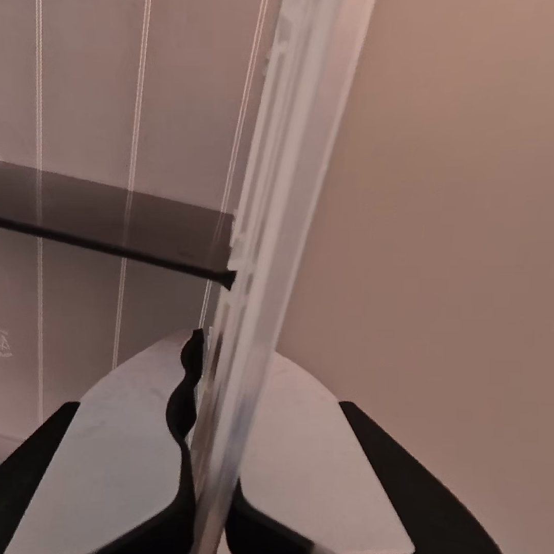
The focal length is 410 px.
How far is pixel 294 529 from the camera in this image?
0.06 metres

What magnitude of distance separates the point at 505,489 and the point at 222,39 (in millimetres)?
212

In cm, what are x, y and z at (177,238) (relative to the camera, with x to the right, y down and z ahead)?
(-2.7, -0.9, 11.0)

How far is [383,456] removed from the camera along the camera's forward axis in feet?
0.26

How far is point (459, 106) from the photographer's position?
0.15 m

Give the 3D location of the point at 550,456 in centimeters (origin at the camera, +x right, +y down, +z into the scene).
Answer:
(11.5, 7.9, 18.3)

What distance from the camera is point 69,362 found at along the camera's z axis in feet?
0.56

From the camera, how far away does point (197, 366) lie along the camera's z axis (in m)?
0.12

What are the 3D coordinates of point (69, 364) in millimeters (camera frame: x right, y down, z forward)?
(-94, 40, 170)

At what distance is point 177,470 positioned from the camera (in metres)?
0.07

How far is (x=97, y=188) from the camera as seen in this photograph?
0.473 feet

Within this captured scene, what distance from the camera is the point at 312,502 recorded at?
0.07 m

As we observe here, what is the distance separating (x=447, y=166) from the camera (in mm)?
155
